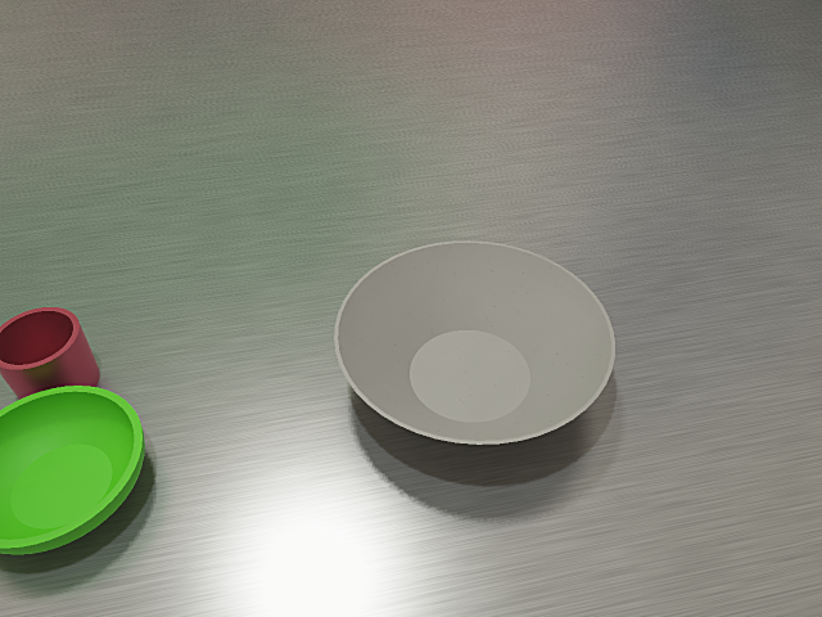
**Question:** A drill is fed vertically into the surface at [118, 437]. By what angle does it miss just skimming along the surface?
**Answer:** Approx. 50 deg

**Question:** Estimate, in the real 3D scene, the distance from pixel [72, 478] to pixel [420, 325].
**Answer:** Approx. 223 mm

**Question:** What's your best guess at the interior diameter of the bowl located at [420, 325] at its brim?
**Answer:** Approx. 159 mm

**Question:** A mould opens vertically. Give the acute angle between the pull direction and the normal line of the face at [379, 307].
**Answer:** Approx. 45 deg

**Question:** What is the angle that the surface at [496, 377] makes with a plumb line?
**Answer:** Approx. 90 deg

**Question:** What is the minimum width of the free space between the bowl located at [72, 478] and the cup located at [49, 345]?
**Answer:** Approx. 5 mm

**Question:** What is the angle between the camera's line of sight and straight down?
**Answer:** Approx. 46 deg

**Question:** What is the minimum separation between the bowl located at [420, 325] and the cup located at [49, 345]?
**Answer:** Approx. 152 mm

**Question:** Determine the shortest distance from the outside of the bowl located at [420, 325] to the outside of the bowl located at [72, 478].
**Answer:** Approx. 112 mm

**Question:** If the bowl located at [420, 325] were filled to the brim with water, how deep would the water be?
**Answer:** Approx. 41 mm

